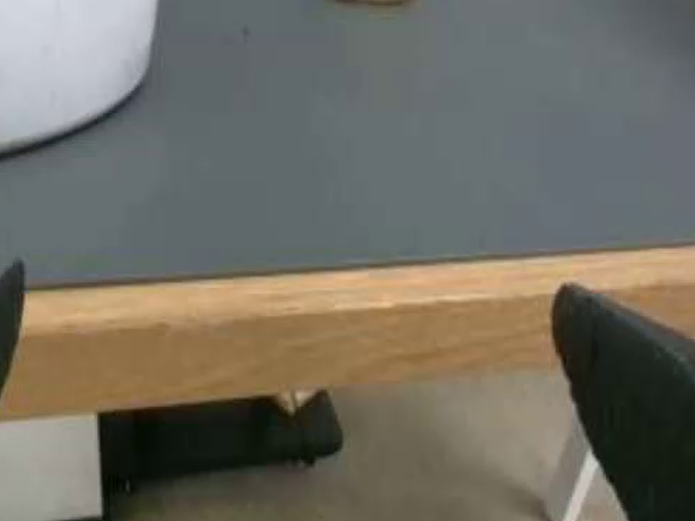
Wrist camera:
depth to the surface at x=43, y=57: 24.0 centimetres
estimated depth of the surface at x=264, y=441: 125.0 centimetres
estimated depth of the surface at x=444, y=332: 23.7 centimetres
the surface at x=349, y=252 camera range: 23.6 centimetres
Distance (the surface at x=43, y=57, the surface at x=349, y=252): 12.4 centimetres
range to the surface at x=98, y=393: 20.4 centimetres
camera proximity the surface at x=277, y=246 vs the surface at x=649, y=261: the surface at x=277, y=246
